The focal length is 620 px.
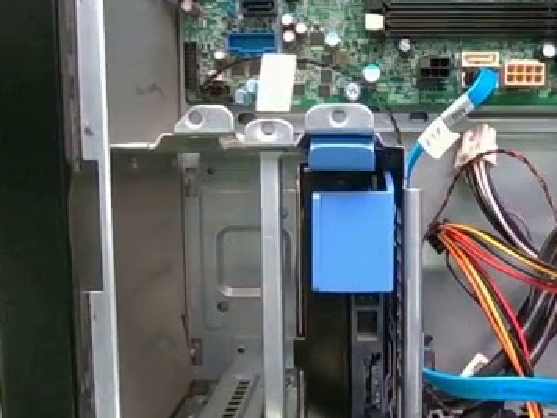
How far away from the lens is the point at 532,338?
0.24 m

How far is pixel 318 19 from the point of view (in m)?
0.29

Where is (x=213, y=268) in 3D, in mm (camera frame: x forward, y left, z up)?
(321, 32, -30)

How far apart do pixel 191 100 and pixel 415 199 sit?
0.17 metres

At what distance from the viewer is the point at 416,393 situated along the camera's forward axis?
0.553 ft

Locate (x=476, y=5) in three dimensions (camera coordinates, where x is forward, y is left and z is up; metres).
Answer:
(0.276, -0.091, 0.093)

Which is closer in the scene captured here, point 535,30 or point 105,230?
point 105,230

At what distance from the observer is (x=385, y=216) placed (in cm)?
15.6

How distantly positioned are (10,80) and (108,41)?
0.08m

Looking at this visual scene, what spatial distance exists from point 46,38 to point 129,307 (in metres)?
0.11

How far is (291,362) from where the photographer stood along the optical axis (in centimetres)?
16.8

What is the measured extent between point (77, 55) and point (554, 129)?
0.23 m

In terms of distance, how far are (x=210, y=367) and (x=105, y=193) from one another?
189 millimetres

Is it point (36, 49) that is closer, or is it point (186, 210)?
point (36, 49)

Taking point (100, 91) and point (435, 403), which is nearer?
point (100, 91)

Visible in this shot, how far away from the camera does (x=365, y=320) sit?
0.537 feet

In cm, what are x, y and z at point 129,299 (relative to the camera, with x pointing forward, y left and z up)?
(23.3, 5.4, -3.3)

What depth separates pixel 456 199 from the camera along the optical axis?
0.30 m

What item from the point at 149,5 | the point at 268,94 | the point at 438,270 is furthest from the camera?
the point at 438,270

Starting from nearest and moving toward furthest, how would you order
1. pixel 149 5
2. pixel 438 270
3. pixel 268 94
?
pixel 268 94
pixel 149 5
pixel 438 270

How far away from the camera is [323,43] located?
0.29 m

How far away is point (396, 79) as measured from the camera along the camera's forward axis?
0.29 metres

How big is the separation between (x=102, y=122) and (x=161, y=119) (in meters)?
0.13
